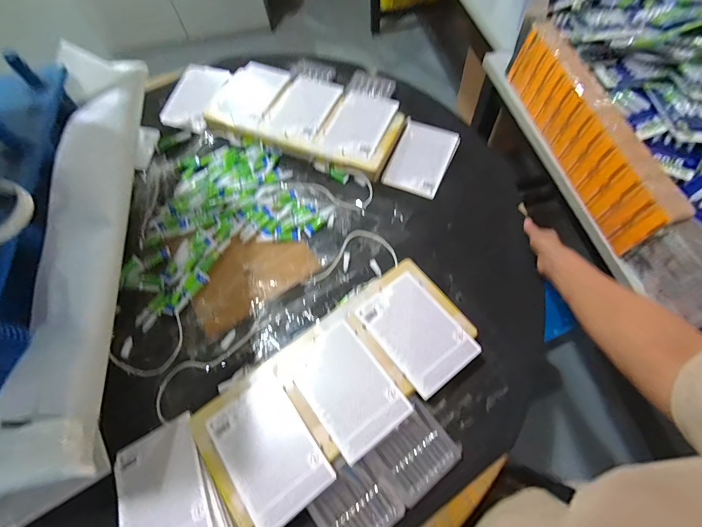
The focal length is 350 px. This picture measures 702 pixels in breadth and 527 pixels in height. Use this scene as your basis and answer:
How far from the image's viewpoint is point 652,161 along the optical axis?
1.868 feet

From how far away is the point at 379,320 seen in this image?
55.7cm

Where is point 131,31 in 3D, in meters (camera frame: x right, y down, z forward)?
(-1.316, -1.386, 2.087)

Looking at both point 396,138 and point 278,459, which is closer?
point 278,459

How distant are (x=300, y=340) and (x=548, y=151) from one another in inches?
25.42

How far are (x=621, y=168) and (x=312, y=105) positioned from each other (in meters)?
0.607

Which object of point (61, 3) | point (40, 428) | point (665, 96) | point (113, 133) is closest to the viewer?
point (40, 428)

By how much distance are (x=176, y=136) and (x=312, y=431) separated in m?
0.706

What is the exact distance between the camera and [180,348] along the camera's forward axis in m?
0.586

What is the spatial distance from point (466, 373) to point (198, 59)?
2533 mm

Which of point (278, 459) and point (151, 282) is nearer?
point (278, 459)

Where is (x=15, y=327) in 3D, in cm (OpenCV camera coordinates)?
(-40.8, 7.8, 42.4)

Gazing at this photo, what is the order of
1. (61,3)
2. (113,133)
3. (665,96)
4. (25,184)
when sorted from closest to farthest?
(25,184), (113,133), (665,96), (61,3)

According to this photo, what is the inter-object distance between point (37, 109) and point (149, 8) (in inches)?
83.26

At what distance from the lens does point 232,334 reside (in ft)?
1.935

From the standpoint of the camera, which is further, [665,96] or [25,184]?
[665,96]

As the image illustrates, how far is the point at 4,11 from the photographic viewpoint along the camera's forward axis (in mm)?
1728

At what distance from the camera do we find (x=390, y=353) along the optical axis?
53.3 cm

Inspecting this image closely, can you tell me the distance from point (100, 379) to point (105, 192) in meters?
0.274

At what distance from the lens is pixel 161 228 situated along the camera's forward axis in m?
0.680

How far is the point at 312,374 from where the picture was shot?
517 mm

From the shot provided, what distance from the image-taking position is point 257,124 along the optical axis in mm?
764

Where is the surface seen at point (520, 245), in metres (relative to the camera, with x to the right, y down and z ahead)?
(0.302, -0.032, 0.621)
